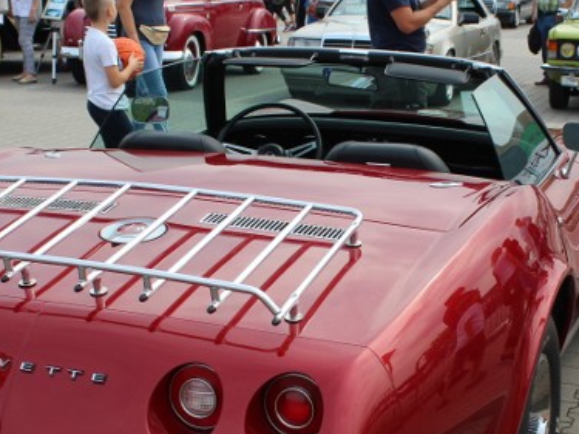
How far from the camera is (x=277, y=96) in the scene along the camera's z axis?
15.4 feet

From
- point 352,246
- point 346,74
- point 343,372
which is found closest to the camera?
point 343,372

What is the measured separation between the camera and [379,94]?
4.62m

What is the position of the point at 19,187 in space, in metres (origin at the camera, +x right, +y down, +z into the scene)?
(-0.77, -0.08, 3.68)

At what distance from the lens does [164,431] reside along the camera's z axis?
2737mm

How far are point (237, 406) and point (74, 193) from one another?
3.75 feet

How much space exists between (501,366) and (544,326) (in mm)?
366

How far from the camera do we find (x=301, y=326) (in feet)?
9.19

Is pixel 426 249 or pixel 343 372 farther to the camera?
pixel 426 249

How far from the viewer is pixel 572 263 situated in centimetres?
417

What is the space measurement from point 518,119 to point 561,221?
52 cm

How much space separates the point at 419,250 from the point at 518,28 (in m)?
29.7

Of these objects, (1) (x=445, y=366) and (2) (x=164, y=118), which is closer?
(1) (x=445, y=366)

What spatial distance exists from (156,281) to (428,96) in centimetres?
184

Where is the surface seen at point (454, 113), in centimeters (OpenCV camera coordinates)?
(59, -37, 450)

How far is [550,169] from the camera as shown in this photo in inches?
180

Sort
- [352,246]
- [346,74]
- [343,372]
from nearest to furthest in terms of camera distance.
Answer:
[343,372]
[352,246]
[346,74]

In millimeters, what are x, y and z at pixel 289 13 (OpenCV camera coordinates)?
(12, -4552, 28762)

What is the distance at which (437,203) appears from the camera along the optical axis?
11.7ft

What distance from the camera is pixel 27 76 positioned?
56.8 ft

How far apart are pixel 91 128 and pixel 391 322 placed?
10236 mm

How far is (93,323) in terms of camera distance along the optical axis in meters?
2.84

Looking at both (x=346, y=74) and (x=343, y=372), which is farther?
(x=346, y=74)
